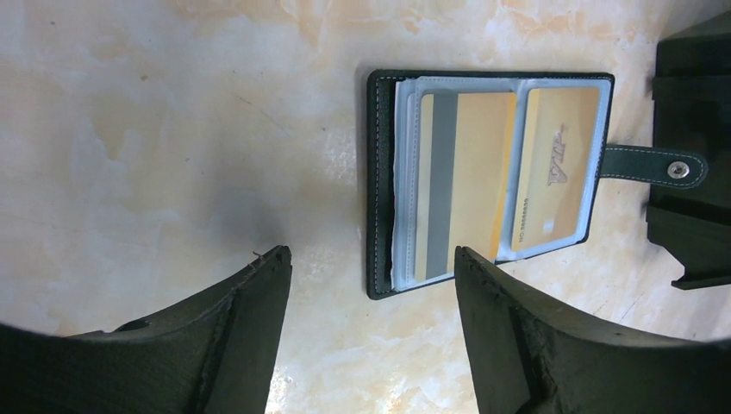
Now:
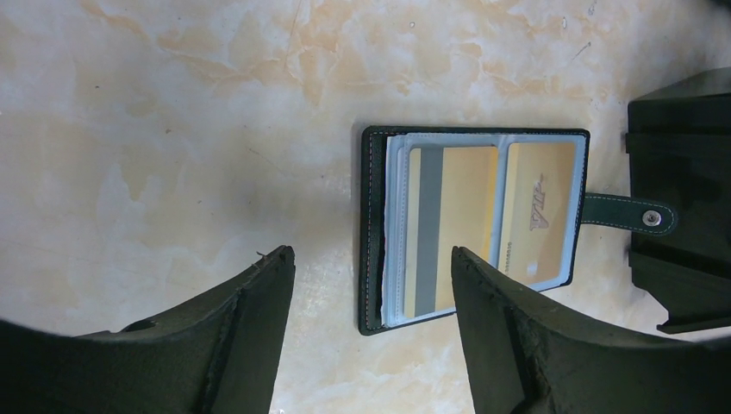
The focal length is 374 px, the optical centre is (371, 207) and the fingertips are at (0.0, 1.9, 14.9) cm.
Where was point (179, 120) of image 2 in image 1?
[156, 64]
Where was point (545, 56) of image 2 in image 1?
out of view
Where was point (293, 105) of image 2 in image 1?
[288, 46]
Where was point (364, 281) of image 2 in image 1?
[373, 243]
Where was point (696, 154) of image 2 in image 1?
[725, 99]
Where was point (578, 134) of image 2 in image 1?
[603, 79]
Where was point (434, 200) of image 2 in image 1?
[447, 153]
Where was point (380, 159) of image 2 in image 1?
[388, 107]
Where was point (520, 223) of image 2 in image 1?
[537, 178]
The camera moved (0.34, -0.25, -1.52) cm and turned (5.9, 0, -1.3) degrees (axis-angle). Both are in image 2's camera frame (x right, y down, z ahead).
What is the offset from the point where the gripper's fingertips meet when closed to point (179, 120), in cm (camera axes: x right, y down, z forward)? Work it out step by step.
Same point in image 1: (156, 64)
Lens distortion: small
With the camera's turn undone = (156, 64) rotated by (-5.9, 0, 1.3) degrees = (166, 102)
Shift in y = 102 - 120 = -18 px
Pixels from centre = 102 - 207 = -105 px
Depth = (focal length * move down - pixels from centre * move ahead) / shift = (374 * (-0.25) - (-105) * (-1.52)) / (-18) = (-93.5 - 159.6) / (-18) = -253.1 / (-18) = 14.1 cm
Right of the camera = (x - centre x) * depth / focal length = (179 - 371) * 14.1 / 374 = -7.2 cm
Down from the camera = (y - centre y) * depth / focal length = (120 - 207) * 14.1 / 374 = -3.3 cm
From the fingertips = (right, down, depth) - fingertips = (-7.2, -3.3, 14.1) - (0.0, 1.9, 14.9) = (-7.2, -5.2, -0.8) cm
If I closed now, would that point be between the fingertips? no
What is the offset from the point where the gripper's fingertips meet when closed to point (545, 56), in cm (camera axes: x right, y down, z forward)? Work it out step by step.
Same point in image 1: out of view, so can't triangulate
Depth: about 21.0 cm
Right of the camera: about 9.9 cm
Down from the camera: about -8.6 cm
From the fingertips = (right, down, depth) - fingertips = (9.9, -8.6, 21.0) - (0.0, 1.9, 14.9) = (9.9, -10.5, 6.1) cm
If I closed now, would that point be between the fingertips? no
